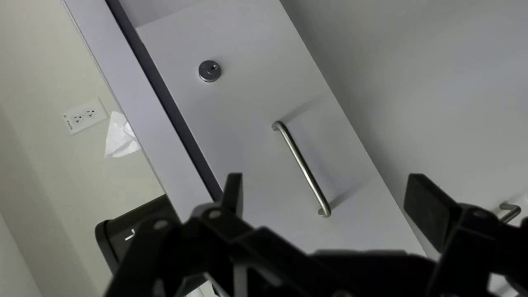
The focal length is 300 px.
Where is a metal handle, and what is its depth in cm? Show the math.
Pixel: (325, 211)
Edge pixels: (276, 121), (327, 217)
Size in pixels = √((327 − 276)² + (217 − 121)²) = 109 px
Real size ≈ 11.3 cm
Depth = focal length × real size ÷ size in pixels = 300 × 11.3 ÷ 109 = 31.1 cm
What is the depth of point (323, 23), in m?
0.404
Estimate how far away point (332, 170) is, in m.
0.331
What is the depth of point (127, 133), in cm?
59.0
